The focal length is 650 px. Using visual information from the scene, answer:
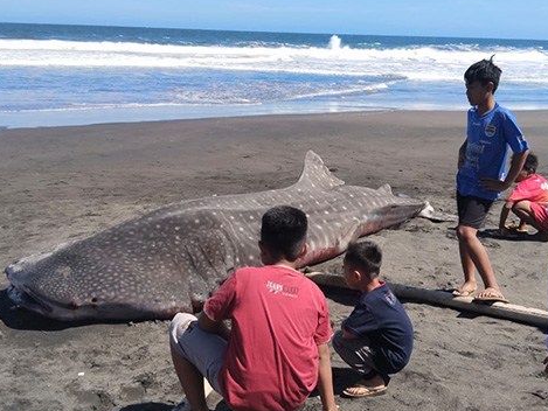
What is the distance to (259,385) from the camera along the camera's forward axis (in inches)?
127

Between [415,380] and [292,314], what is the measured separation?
4.48 feet

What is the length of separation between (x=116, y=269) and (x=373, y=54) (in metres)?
55.3

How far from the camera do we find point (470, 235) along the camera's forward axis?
5.36 meters

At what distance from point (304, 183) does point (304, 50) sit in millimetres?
50988

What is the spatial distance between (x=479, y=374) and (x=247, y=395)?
1801mm

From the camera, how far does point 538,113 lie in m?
19.0

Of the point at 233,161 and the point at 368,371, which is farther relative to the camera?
the point at 233,161

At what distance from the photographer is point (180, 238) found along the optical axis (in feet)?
18.3

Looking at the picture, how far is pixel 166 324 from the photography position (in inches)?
202

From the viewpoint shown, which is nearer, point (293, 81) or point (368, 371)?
point (368, 371)

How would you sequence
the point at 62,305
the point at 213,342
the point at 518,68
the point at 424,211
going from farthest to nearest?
the point at 518,68, the point at 424,211, the point at 62,305, the point at 213,342

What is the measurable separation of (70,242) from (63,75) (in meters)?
23.6

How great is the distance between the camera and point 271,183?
9759 millimetres

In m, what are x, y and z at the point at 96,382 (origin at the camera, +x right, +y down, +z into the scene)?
(-1.15, 1.14, 4.23)

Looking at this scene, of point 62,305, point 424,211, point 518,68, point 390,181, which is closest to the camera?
point 62,305

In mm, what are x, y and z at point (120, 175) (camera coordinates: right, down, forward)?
(-2413, -471, 10276)

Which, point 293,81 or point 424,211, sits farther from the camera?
point 293,81

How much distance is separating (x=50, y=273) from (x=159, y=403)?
64.4 inches

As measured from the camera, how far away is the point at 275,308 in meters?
3.20

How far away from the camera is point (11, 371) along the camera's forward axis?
4.33m

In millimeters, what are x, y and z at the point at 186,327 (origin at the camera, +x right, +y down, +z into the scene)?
(-480, 670, 3577)

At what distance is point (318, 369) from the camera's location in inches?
137
